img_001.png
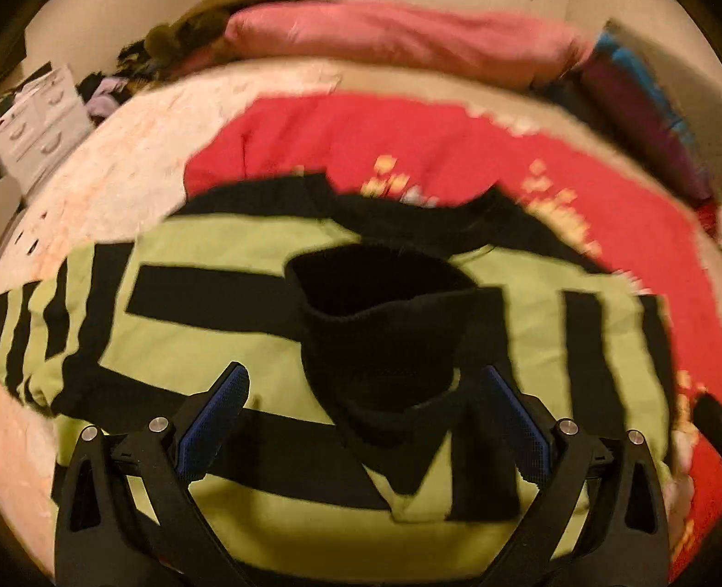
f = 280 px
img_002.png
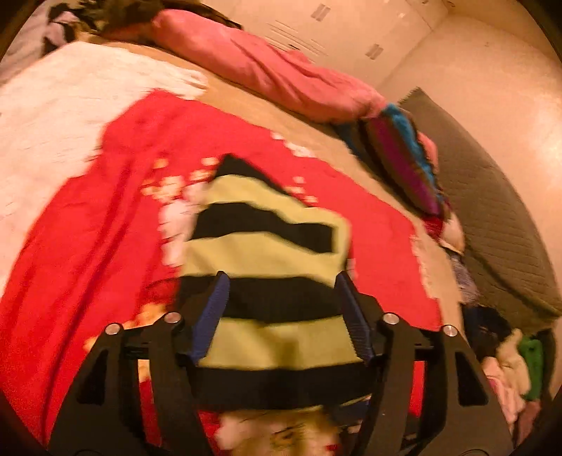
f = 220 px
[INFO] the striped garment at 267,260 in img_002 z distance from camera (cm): 19
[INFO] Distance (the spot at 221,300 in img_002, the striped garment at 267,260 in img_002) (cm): 9
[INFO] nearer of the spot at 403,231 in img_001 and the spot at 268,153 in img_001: spot at 403,231 in img_001
